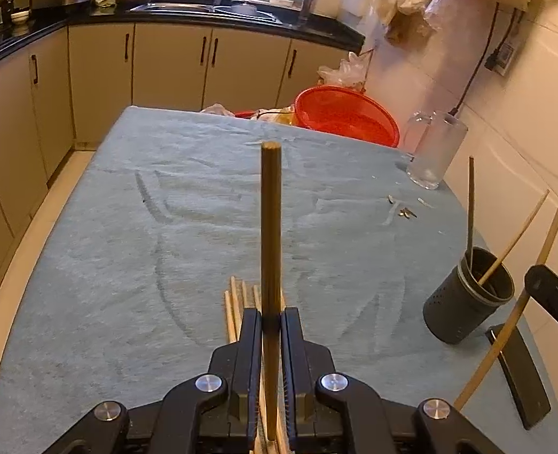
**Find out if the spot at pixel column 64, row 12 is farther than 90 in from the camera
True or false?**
false

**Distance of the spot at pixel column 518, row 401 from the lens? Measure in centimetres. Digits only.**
29.9

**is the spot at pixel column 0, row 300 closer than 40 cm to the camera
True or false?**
false

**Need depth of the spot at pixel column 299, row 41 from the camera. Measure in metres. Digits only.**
1.359

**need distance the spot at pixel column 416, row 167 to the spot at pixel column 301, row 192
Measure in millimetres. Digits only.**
290

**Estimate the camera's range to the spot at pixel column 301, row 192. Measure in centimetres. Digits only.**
50.8

